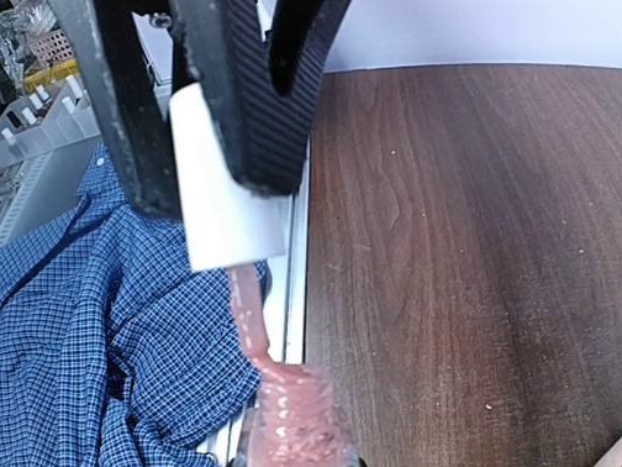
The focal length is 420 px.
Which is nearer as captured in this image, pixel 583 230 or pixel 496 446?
pixel 496 446

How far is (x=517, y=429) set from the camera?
0.286 m

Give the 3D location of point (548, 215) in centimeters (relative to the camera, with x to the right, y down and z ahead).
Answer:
(25.9, -2.2, 40.8)

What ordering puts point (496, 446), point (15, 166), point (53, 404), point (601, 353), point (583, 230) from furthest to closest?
point (15, 166)
point (583, 230)
point (53, 404)
point (601, 353)
point (496, 446)

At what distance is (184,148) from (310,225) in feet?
1.277

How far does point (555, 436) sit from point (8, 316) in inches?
23.45

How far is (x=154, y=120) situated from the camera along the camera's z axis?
63mm

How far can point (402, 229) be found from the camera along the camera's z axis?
0.426 m

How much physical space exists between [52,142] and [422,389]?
689 mm

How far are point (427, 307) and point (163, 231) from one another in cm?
28.1

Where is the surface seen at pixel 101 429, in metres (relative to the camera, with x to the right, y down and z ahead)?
(-0.169, 0.158, 0.285)

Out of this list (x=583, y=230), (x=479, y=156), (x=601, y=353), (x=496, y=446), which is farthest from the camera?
(x=479, y=156)

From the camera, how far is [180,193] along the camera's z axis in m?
0.067

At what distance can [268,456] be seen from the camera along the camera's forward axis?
5.9 centimetres

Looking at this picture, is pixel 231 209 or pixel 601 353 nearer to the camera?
pixel 231 209

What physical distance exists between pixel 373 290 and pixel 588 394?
22.3 centimetres

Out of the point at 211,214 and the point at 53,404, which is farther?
the point at 53,404

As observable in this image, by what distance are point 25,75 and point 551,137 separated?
99.8 cm

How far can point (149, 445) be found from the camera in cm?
27.3

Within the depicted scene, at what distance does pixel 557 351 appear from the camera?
1.046 ft

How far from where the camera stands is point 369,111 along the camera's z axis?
1.825ft

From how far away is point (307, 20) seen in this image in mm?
74

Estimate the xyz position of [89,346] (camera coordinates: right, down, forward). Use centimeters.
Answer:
(-19.7, 9.9, 32.8)
